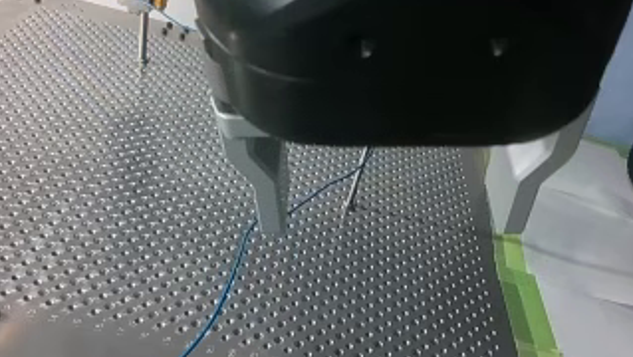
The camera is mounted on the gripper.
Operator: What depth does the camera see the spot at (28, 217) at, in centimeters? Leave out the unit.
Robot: 63.6
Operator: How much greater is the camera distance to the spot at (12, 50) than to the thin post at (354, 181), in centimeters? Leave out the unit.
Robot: 14.1
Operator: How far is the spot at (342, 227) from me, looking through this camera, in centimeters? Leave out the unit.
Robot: 73.5
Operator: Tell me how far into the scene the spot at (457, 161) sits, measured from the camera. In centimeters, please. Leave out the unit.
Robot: 92.7
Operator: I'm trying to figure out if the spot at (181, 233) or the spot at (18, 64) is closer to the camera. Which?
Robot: spot at (181, 233)
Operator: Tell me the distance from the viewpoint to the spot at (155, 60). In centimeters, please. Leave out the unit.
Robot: 96.6
